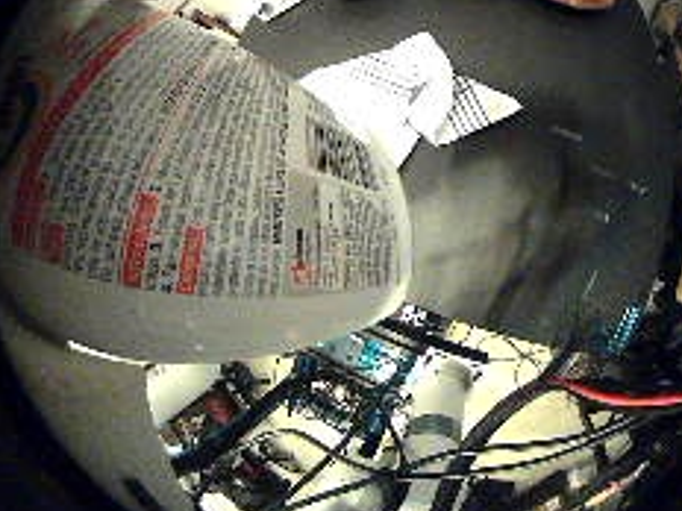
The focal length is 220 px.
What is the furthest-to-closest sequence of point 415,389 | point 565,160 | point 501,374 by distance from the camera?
point 501,374 → point 415,389 → point 565,160

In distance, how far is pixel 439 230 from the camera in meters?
0.302

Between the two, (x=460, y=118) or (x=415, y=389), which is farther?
(x=415, y=389)

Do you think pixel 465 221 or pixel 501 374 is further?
pixel 501 374

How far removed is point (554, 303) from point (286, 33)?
80.3 cm

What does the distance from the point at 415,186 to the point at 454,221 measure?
7.8cm

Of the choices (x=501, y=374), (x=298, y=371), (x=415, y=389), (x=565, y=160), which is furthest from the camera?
(x=501, y=374)

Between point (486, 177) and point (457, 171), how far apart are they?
44 mm

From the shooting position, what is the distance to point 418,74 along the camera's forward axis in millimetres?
207

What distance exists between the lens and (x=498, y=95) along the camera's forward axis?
0.200m

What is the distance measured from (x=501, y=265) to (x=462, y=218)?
0.089 meters

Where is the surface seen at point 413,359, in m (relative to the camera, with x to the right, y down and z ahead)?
(0.152, 0.243, 0.480)

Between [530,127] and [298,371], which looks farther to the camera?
[298,371]

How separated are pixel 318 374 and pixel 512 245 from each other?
62.3 cm

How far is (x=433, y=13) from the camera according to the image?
0.215 m

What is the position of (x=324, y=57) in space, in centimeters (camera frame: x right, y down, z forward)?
(-5.1, -39.8, 33.7)

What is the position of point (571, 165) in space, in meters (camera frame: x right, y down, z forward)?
(0.322, -0.101, 0.186)

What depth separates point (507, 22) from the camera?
0.519ft

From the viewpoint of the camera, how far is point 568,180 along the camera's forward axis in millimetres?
194

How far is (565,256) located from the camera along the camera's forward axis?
0.715ft

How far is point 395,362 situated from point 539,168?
47.6cm

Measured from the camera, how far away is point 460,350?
41.4 centimetres

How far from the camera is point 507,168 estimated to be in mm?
237
